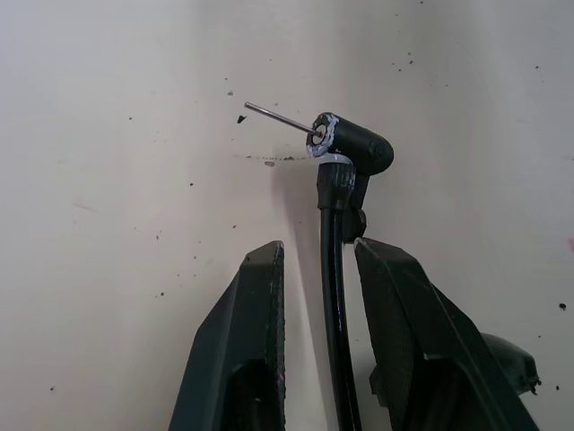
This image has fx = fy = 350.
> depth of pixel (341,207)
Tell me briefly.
About 0.125 meters from the camera.
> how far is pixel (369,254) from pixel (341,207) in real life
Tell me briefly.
0.039 meters or so.
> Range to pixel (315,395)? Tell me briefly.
0.121 meters.
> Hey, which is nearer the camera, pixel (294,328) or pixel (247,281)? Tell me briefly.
Pixel (247,281) is closer.
